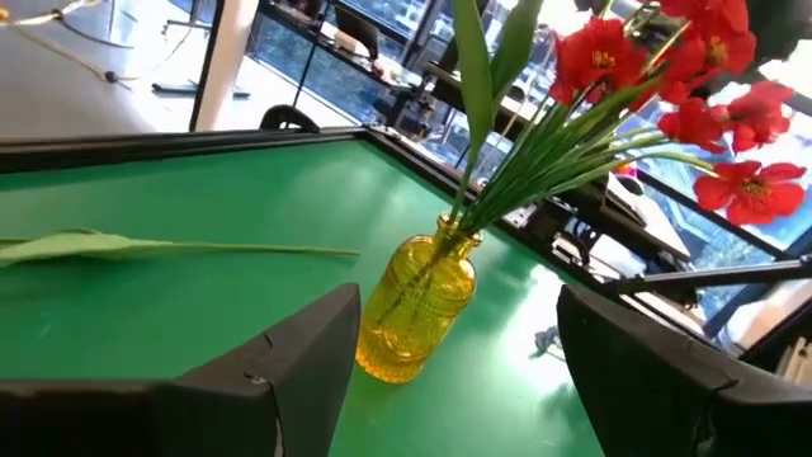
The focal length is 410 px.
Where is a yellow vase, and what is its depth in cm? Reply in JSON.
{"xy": [421, 297], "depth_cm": 28.3}
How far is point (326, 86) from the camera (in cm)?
355.0
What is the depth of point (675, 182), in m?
3.04
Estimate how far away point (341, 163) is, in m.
0.66
